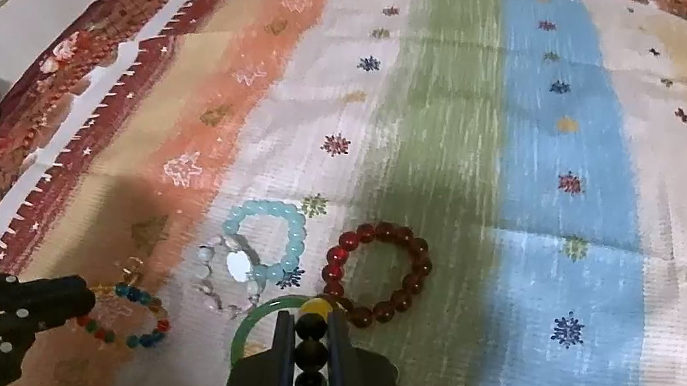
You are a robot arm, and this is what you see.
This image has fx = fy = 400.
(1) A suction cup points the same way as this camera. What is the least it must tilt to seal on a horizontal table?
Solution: 37 deg
